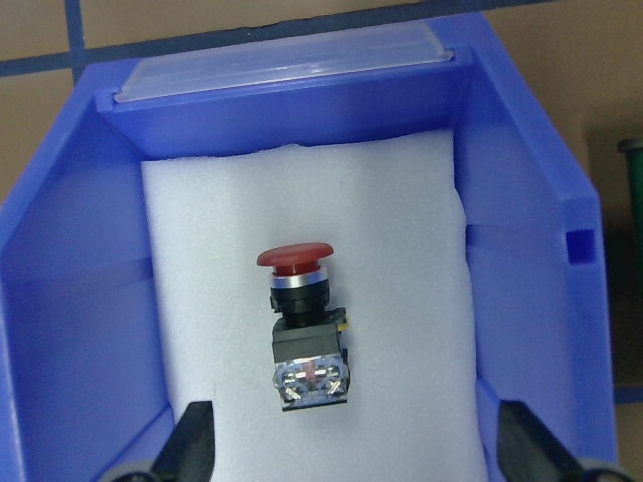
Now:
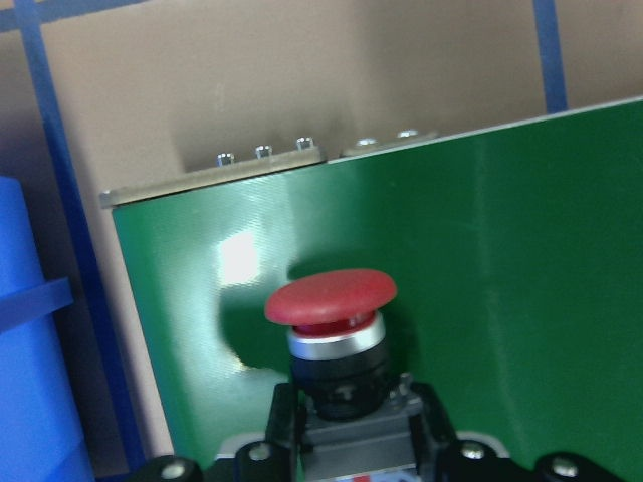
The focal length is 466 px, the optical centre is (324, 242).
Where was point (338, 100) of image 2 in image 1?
out of view
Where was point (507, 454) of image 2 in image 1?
on the gripper
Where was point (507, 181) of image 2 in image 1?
out of view
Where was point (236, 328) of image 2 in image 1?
out of view
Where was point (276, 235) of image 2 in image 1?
out of view
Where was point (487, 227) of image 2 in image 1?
out of view
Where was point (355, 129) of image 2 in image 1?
out of view
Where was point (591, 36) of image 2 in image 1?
out of view
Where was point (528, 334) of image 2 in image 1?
out of view
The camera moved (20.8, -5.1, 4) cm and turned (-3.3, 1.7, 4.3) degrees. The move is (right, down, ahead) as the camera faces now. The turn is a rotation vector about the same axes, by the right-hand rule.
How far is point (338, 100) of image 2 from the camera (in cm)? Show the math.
Match in image 1: out of view, so can't triangulate
Depth by eye ≈ 22.4 cm
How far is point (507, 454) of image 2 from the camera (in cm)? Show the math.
Match in image 1: it moves with the camera, so can't triangulate
Depth by eye ≈ 11.3 cm
